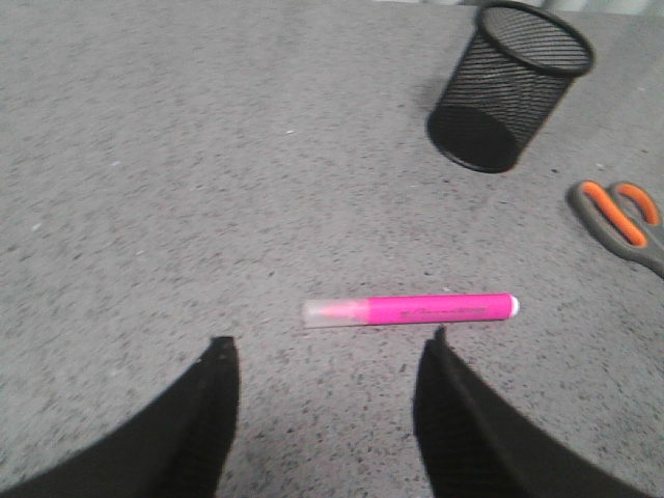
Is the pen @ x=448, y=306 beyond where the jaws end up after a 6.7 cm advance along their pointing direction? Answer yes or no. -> Yes
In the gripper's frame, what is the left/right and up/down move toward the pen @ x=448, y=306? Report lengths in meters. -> It's 0.069 m to the right and 0.073 m down.
